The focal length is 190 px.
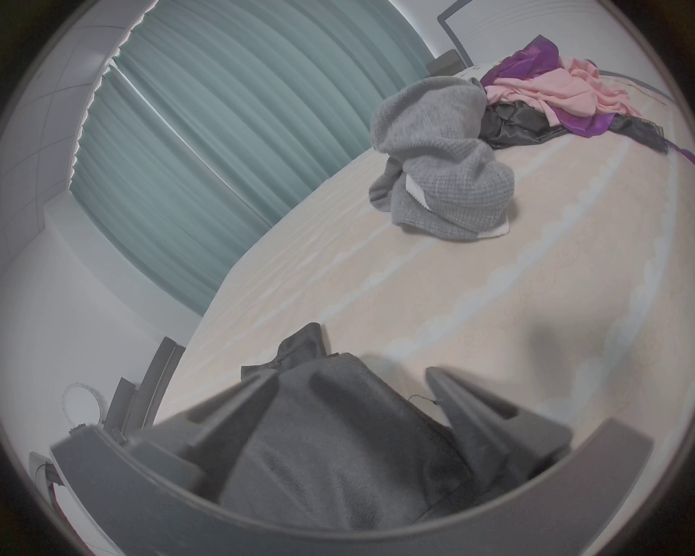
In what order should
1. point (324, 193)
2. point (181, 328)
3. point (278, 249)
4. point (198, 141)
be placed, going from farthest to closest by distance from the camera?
1. point (181, 328)
2. point (198, 141)
3. point (324, 193)
4. point (278, 249)

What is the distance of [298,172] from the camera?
1.17 m

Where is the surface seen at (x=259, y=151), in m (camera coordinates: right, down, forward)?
(-0.592, -0.856, 1.047)

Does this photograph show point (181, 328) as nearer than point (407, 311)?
No

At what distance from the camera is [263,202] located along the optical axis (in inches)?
50.16

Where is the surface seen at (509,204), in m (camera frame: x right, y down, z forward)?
(0.143, -0.065, 0.127)

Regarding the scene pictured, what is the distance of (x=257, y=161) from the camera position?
42.84 inches

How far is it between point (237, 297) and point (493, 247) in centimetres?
60.2

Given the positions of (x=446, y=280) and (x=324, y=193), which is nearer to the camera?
(x=446, y=280)

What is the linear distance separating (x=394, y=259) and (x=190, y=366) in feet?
2.22

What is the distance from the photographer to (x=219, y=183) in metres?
1.15

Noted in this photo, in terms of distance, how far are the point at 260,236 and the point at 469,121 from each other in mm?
1572

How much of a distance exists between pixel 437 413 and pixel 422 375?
2.3 cm

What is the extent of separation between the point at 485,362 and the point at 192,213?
6.297 feet

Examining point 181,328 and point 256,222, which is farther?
point 181,328

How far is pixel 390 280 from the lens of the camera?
0.541 feet

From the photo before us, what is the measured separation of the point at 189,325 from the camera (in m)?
1.86

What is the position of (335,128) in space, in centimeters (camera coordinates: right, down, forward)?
(-8.0, -96.6, 101.6)

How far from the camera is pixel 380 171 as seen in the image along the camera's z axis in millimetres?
417

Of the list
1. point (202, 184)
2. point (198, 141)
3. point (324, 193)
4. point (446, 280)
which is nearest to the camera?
point (446, 280)

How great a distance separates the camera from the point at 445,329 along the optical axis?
4.21 inches

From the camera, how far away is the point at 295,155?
109.4 cm

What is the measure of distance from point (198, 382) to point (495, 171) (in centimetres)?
57.8
